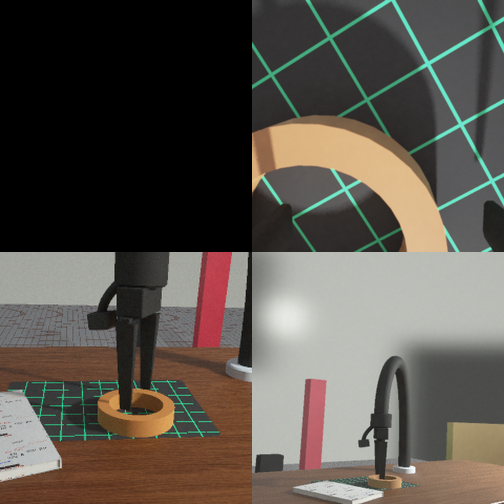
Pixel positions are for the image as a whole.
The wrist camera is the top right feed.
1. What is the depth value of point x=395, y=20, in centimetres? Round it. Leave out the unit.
11
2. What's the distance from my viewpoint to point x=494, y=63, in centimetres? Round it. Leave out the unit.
11
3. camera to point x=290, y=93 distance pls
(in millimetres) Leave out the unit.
114
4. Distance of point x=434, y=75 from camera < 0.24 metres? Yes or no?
yes
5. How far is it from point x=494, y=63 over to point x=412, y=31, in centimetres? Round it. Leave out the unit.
4
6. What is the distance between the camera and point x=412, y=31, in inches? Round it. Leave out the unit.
4
